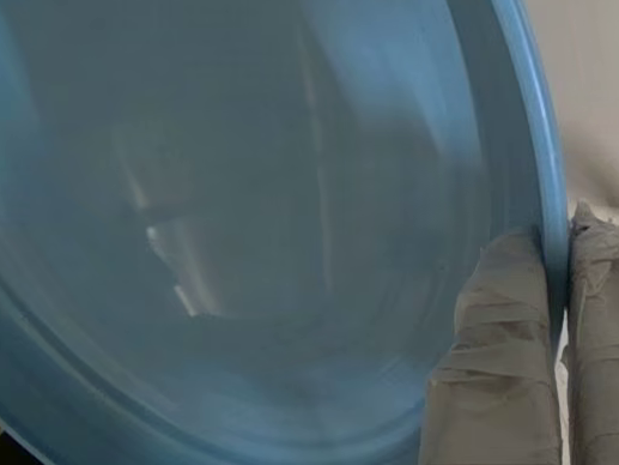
Range to point x=214, y=418? Give it in cm.
22.9

How far are the plate seen at x=143, y=188 and point x=382, y=145 from each other? Give it in cm.
7.6

The plate seen at x=143, y=188 — depth? Give it in cm.
22.5

From where this photo was taken, how far away is point x=97, y=96? Give it in cm.
21.9

